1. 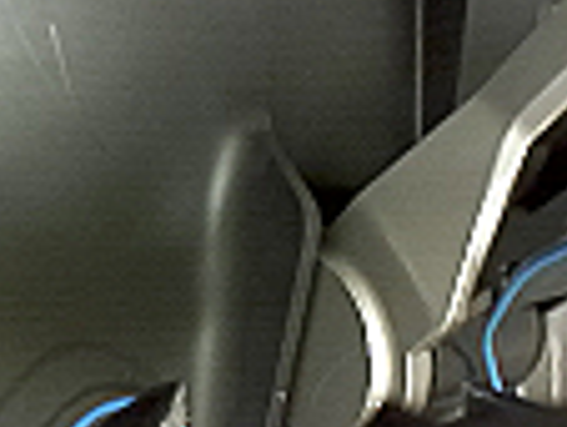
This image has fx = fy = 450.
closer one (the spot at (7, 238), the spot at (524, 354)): spot at (7, 238)
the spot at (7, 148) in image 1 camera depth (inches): 7
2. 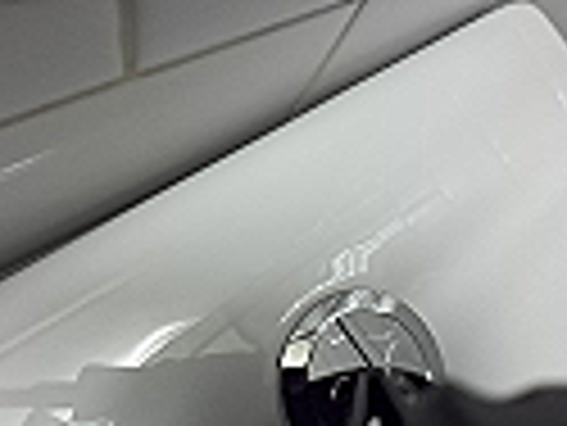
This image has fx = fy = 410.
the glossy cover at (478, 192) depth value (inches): 7
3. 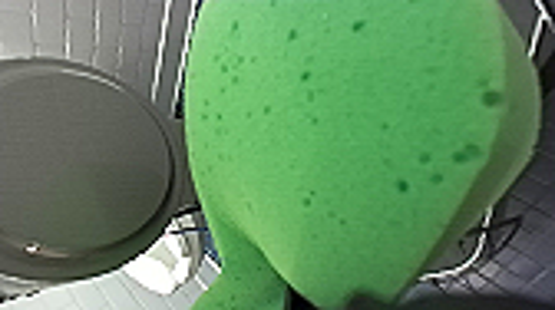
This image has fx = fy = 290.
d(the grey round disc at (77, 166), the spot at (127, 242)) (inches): 2
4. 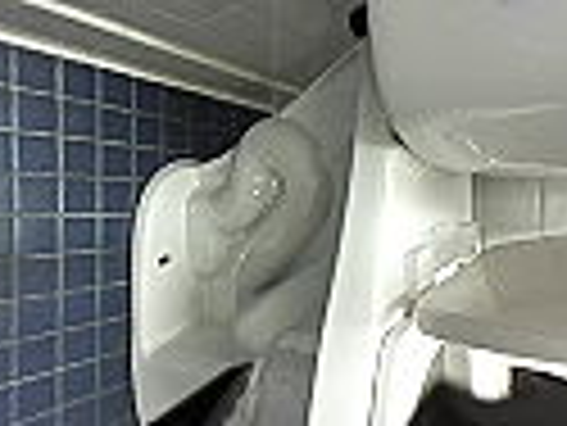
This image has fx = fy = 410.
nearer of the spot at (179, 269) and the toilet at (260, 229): toilet at (260, 229)
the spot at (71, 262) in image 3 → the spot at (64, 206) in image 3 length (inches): 1
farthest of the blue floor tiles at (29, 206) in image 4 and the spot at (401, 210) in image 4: blue floor tiles at (29, 206) in image 4
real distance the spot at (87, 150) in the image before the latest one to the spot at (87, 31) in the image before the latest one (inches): 36
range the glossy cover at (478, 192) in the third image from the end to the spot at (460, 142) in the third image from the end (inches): 1
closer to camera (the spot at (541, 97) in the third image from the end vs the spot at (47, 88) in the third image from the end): spot at (47, 88) in the third image from the end
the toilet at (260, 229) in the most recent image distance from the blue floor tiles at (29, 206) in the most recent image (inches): 12
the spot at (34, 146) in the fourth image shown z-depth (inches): 21
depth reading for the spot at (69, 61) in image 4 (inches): 22
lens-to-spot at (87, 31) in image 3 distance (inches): 34
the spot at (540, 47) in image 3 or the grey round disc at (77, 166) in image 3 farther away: spot at (540, 47) in image 3
